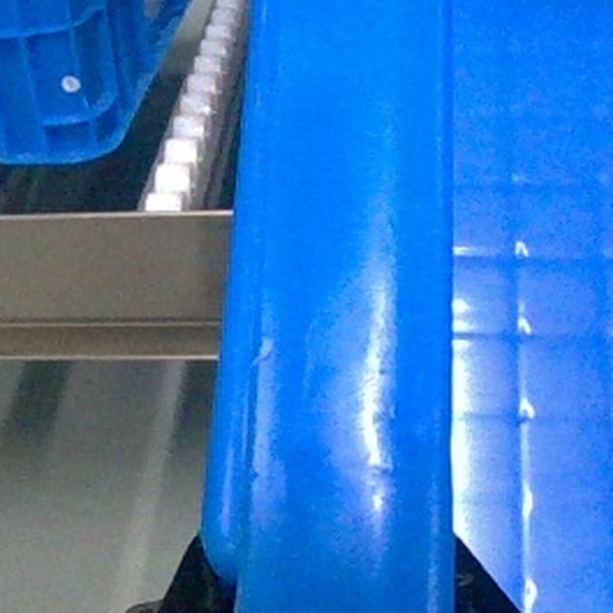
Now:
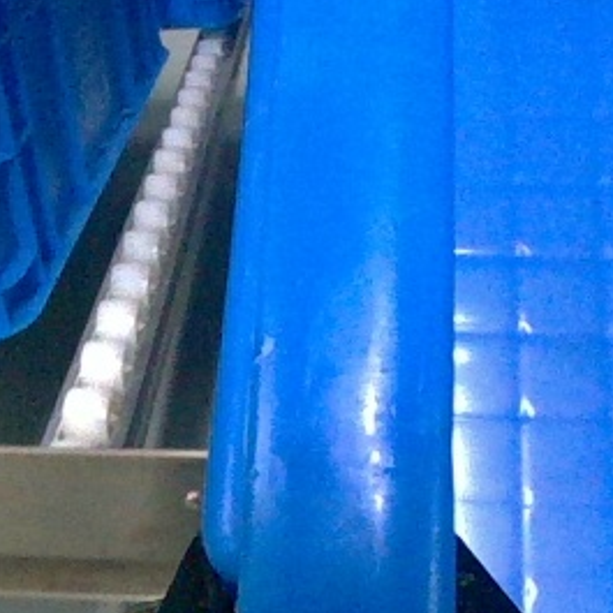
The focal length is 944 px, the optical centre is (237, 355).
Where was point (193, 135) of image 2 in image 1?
[229, 30]
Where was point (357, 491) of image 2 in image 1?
moved
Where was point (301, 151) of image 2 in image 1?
moved
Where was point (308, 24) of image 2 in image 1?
moved
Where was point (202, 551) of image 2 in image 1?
on the gripper
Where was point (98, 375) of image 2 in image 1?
[168, 187]
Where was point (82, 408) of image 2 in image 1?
[158, 205]
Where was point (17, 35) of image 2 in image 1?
out of view
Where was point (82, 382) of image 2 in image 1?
[155, 192]
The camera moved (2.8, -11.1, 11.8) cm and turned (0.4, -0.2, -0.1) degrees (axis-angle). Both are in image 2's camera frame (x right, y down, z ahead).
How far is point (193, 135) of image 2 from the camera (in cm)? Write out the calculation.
Same point in image 1: (229, 30)
Lens distortion: small
Without the rotation = (229, 30) rotated by (-0.4, 0.2, 0.1) degrees = (233, 37)
Parallax in y = 37 - 135 = -98 px
Pixels from centre = 37 - 355 = -318 px
Depth = (focal length * move down - pixels from centre * move ahead) / parallax = (944 * (-11.1) - (-318) * 11.8) / (-98) = (-10478.4 - (-3752.4)) / (-98) = -6726 / (-98) = 68.6 cm
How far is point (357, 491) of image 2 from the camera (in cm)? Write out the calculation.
Same point in image 1: it moved, so can't triangulate
Estimated depth: about 7.2 cm
